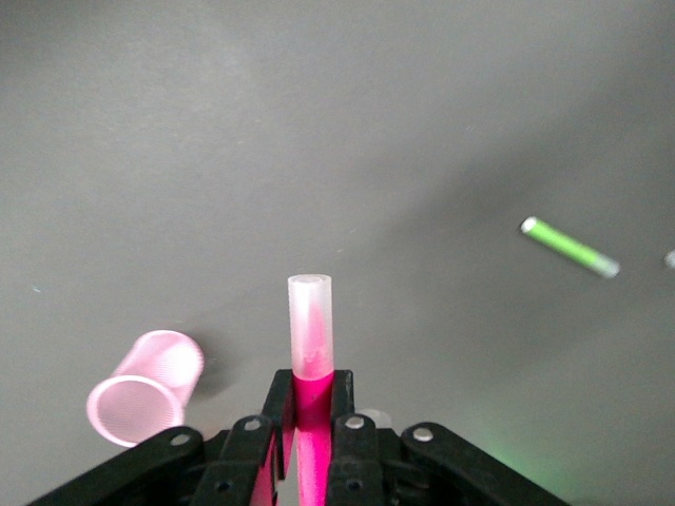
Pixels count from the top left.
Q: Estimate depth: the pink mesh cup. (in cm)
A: 47.4 centimeters
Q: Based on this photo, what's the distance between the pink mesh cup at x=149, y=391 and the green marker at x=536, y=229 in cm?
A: 48.0 centimeters
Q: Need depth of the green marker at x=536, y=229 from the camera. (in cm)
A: 45.3 centimeters
